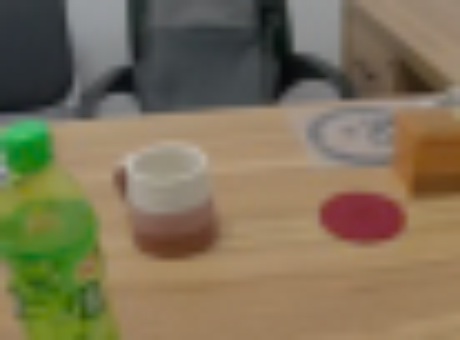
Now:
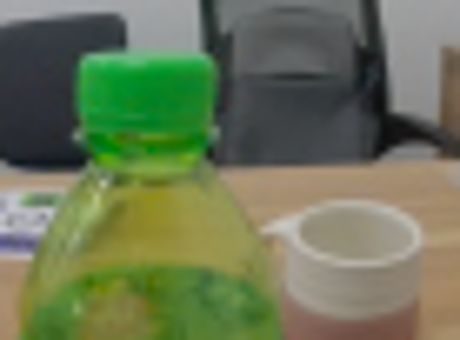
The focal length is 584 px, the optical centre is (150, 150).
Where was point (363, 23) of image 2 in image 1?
out of view
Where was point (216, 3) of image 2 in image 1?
out of view
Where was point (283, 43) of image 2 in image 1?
[193, 0]
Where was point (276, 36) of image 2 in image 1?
out of view
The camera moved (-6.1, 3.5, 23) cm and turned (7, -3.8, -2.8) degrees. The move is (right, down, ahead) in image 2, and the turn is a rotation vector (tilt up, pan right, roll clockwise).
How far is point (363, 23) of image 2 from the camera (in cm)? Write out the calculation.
Match in image 1: out of view, so can't triangulate
Depth ~ 122.9 cm
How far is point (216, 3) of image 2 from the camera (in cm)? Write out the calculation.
Match in image 1: out of view, so can't triangulate
Depth ~ 126.8 cm
